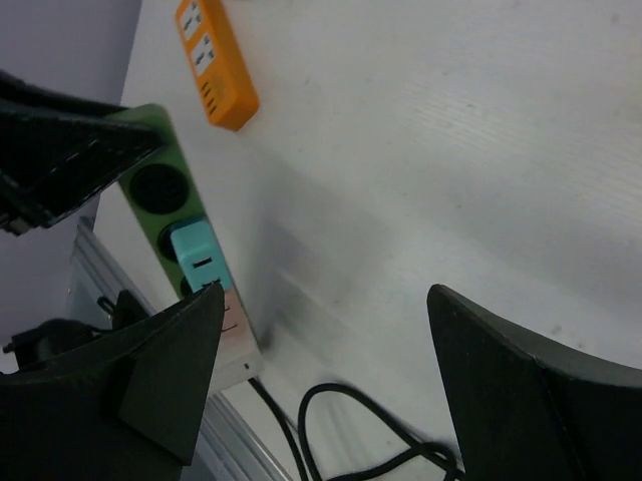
In the direction the fingers point, how far is the orange socket block ahead of the jaws, in mm?
288

Is the orange socket block right of the gripper or left of it?
left

